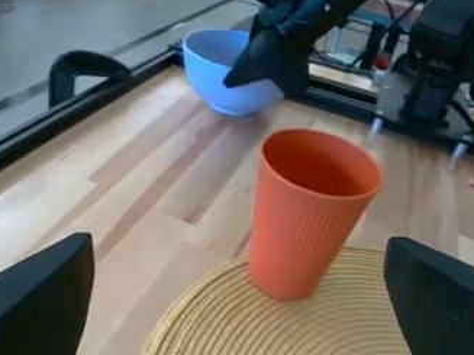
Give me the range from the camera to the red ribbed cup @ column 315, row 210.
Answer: Close to 29.5 cm.
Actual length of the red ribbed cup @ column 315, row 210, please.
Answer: 12.3 cm.
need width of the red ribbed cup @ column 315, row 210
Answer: Best guess: 7.0 cm.
